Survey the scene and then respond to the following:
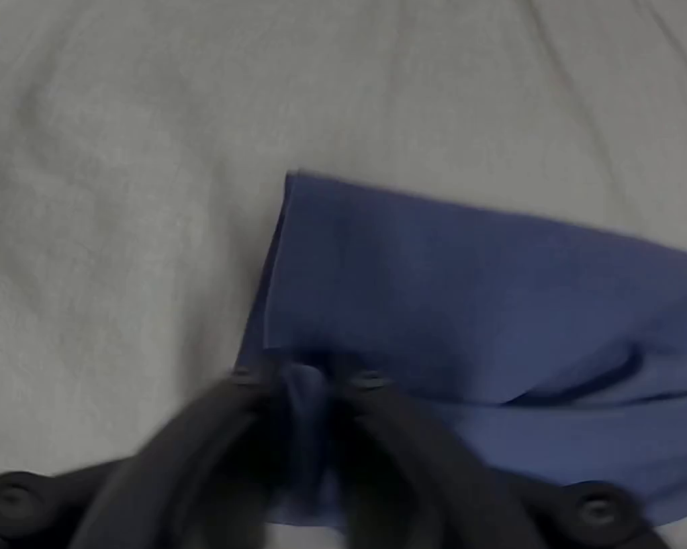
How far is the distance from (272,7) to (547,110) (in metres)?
0.191

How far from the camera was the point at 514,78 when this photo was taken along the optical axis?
0.210m

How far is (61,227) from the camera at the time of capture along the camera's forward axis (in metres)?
0.139

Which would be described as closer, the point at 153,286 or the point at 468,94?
the point at 153,286

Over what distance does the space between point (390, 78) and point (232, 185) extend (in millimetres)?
109

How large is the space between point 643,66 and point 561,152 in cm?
20.7

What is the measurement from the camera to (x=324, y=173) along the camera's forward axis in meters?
0.167

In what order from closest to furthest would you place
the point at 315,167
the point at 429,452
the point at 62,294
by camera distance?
the point at 429,452 < the point at 62,294 < the point at 315,167

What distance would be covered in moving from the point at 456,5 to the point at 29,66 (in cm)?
30.9

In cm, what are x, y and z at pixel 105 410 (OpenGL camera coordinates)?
(-8.6, -5.6, -12.2)

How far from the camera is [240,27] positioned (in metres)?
0.191

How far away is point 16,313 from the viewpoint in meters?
0.124

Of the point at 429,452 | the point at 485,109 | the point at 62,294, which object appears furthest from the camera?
the point at 485,109

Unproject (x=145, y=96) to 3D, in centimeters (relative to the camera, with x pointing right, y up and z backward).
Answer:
(-10.4, 8.9, -16.5)

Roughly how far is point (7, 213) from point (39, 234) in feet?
0.084

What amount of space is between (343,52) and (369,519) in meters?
0.218

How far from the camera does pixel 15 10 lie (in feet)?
0.565

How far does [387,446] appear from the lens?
7.2 centimetres

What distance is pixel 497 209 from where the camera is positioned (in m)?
0.176

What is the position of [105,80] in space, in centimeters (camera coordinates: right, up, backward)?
(-13.3, 10.2, -16.5)

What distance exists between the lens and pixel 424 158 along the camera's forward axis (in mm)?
178

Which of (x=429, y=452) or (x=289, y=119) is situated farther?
(x=289, y=119)

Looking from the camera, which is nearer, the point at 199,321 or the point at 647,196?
the point at 199,321
